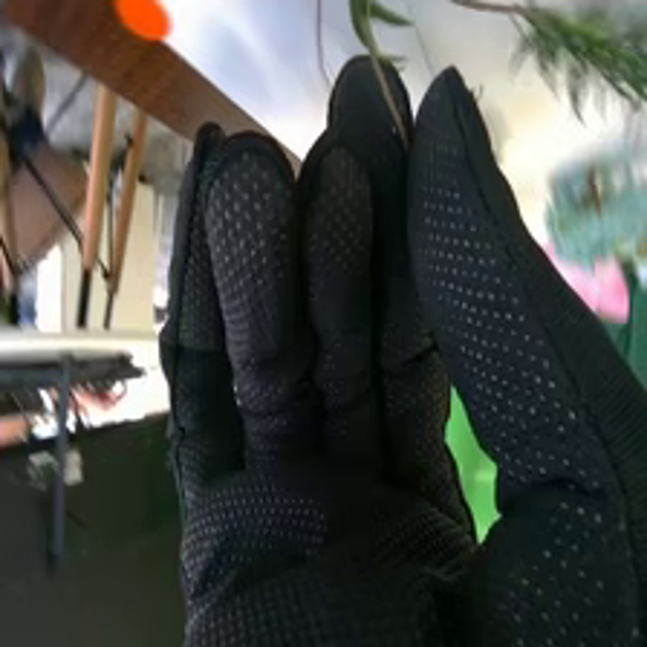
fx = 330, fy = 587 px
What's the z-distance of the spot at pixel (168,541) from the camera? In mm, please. 768 mm.
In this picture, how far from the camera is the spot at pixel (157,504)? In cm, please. 76.0 cm.
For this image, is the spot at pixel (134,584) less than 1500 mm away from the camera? Yes.
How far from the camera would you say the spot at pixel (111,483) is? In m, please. 0.690 m.
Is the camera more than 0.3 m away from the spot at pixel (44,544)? Yes.
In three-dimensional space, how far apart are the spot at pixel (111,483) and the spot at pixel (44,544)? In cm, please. 12.0 cm.
